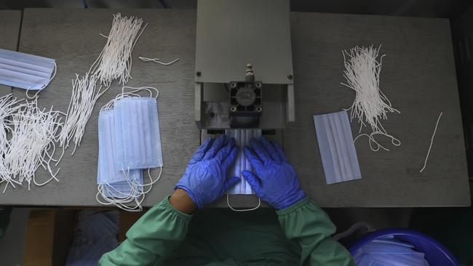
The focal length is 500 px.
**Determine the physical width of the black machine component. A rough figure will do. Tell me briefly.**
The black machine component: about 7 centimeters.

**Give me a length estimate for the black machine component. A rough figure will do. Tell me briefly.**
It comes to about 14 centimeters.

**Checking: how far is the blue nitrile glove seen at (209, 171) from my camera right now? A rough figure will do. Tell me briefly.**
Estimated at 115 centimeters.

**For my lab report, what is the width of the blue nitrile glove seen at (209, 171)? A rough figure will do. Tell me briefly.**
Around 12 centimeters, I'd say.

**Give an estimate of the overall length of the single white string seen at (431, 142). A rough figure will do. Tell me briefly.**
Somewhere around 16 centimeters.

